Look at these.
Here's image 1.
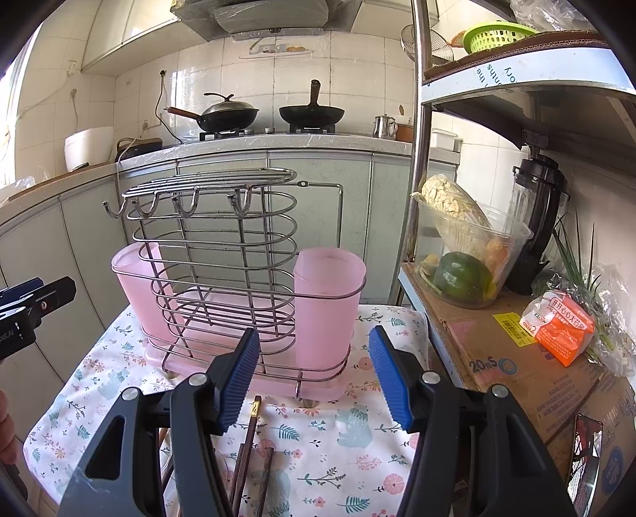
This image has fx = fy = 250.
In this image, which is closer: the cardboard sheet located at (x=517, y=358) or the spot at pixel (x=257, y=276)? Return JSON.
{"estimate": "cardboard sheet located at (x=517, y=358)"}
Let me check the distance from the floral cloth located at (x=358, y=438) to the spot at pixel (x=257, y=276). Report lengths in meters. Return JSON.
{"estimate_m": 0.94}
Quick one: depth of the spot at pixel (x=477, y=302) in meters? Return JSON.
{"estimate_m": 0.36}
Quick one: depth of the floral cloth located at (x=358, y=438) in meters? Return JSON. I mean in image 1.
{"estimate_m": 0.21}
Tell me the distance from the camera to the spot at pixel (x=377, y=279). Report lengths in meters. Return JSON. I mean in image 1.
{"estimate_m": 1.11}
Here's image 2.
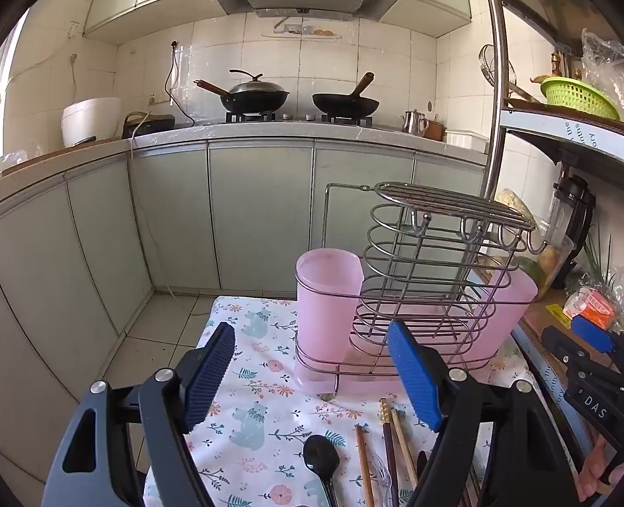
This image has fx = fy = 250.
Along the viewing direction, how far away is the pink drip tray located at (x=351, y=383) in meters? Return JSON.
{"estimate_m": 0.26}
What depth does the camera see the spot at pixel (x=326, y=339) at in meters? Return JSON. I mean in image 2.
{"estimate_m": 0.24}
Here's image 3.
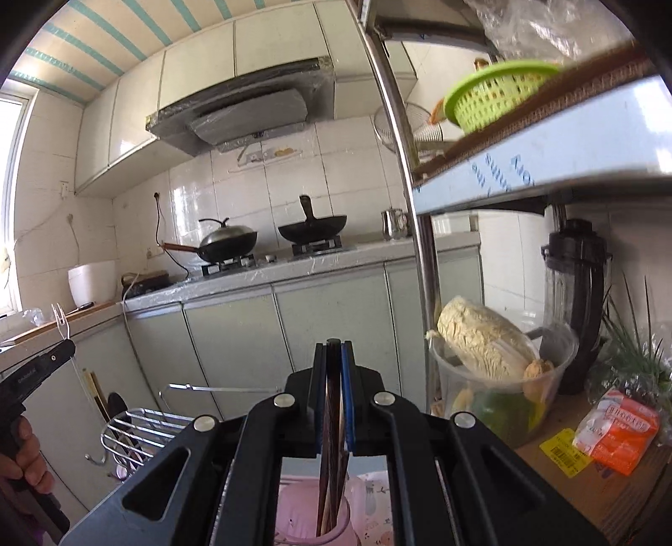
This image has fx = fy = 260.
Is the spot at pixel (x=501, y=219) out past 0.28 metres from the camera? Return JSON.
{"estimate": true}
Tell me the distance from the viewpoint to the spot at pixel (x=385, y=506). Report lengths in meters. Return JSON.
{"estimate_m": 0.25}
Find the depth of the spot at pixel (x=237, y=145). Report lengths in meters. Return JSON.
{"estimate_m": 1.30}
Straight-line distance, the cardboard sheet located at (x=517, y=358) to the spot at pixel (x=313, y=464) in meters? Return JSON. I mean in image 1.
{"estimate_m": 0.31}
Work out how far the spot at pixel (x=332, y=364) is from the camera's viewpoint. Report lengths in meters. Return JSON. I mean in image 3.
{"estimate_m": 0.12}
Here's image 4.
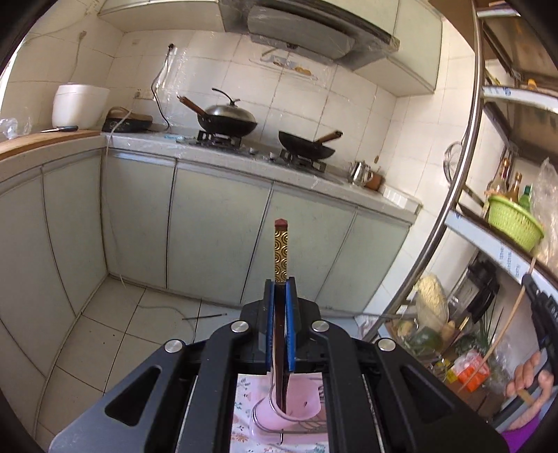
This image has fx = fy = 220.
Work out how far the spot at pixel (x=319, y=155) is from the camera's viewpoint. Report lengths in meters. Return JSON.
{"estimate_m": 1.03}
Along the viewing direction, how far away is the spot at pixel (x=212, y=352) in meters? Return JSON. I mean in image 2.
{"estimate_m": 0.08}
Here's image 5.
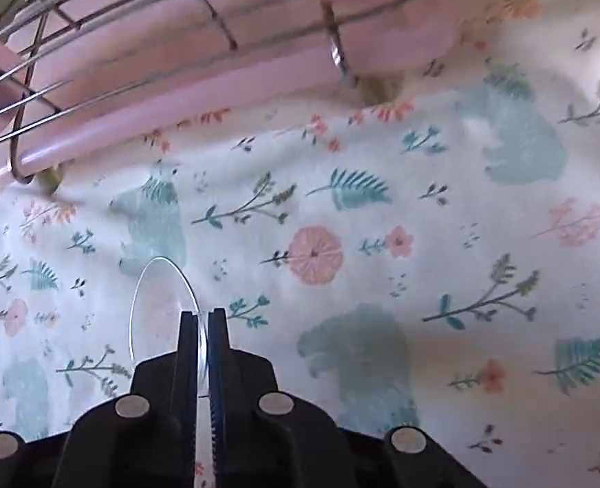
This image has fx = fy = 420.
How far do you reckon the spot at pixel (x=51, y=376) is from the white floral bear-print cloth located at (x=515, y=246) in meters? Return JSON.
{"estimate_m": 0.21}
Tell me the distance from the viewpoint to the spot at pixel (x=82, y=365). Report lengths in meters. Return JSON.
{"estimate_m": 0.17}
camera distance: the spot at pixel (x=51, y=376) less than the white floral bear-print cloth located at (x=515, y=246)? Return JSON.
{"estimate": false}
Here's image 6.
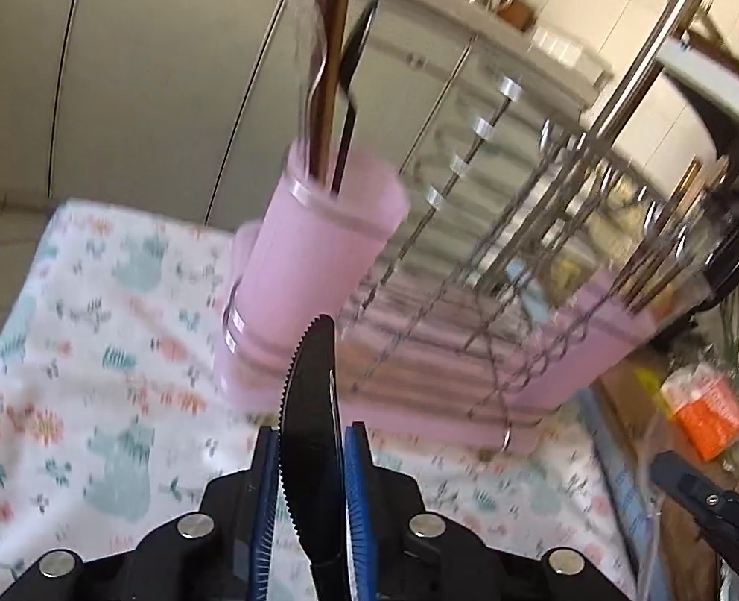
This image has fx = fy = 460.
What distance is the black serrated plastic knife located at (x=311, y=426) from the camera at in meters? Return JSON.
{"estimate_m": 0.12}
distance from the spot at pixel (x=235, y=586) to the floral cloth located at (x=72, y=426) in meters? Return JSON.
{"estimate_m": 0.21}
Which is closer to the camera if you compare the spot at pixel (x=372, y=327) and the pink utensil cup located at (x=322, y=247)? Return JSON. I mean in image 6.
{"estimate": "pink utensil cup located at (x=322, y=247)"}
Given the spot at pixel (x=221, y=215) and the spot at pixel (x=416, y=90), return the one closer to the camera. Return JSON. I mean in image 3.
{"estimate": "spot at pixel (x=416, y=90)"}
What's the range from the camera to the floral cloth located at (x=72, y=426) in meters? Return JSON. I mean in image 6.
{"estimate_m": 0.21}
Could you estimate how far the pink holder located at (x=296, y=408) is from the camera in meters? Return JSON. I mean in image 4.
{"estimate_m": 0.18}
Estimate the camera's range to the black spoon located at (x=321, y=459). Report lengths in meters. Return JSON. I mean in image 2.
{"estimate_m": 0.19}
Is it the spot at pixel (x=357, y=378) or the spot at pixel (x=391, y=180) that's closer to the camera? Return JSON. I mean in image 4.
{"estimate": "spot at pixel (x=357, y=378)"}
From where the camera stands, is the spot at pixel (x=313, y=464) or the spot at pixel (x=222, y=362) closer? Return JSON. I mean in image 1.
{"estimate": "spot at pixel (x=222, y=362)"}
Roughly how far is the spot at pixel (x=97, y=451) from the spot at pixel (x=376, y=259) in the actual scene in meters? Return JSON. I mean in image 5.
{"estimate_m": 0.12}
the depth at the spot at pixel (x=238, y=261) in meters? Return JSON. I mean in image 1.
{"estimate_m": 1.05}
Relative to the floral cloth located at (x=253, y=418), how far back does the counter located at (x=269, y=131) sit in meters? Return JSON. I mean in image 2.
{"estimate_m": 0.57}
